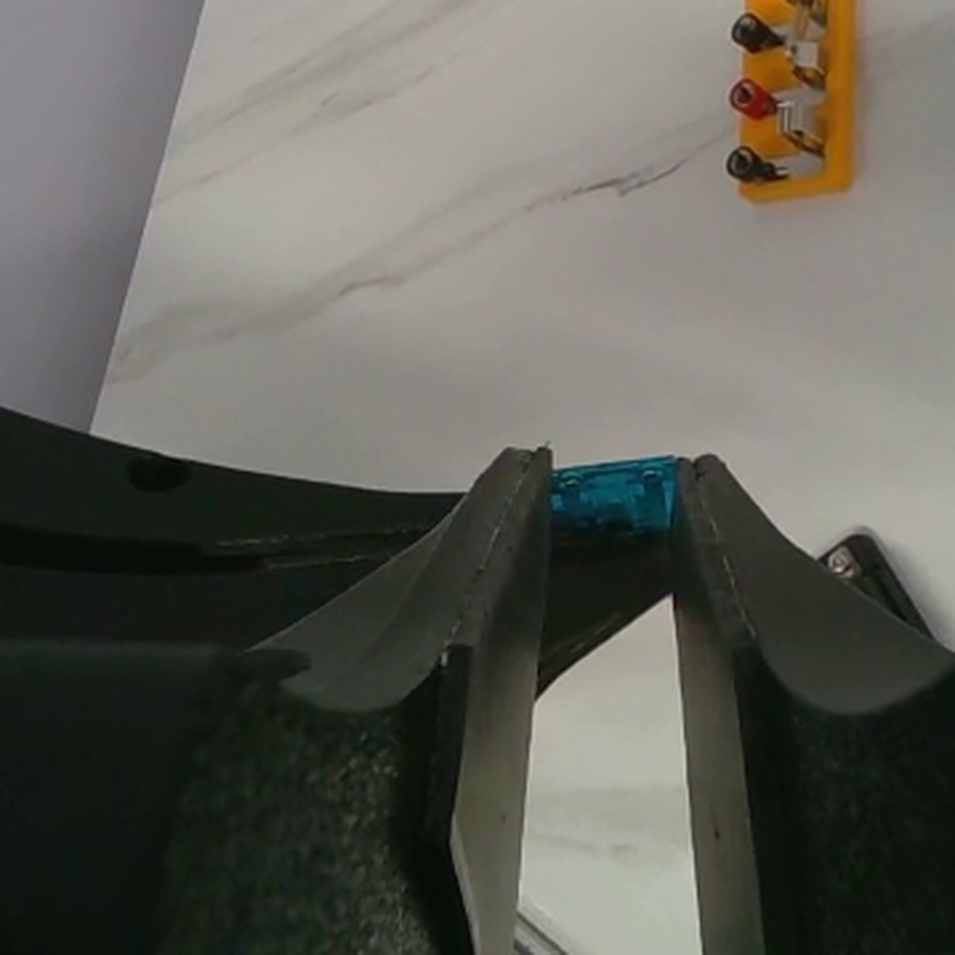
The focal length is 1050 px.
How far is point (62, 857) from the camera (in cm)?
3.0
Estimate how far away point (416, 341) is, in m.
0.474
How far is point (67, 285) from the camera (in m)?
0.664
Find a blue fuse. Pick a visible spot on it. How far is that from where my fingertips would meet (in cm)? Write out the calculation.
Where the fingertips would meet: pixel (590, 476), depth ≈ 14.9 cm
Blue fuse: pixel (626, 501), depth ≈ 15.5 cm
Forward = object depth − fingertip depth = 15.5 − 14.9 = 0.6 cm
Right of the fingertips ≈ 0.5 cm
Down from the fingertips ≈ 0.4 cm
Straight-line distance = √(forward² + right² + down²) = √(0.6² + 0.5² + 0.4²) = 0.9 cm
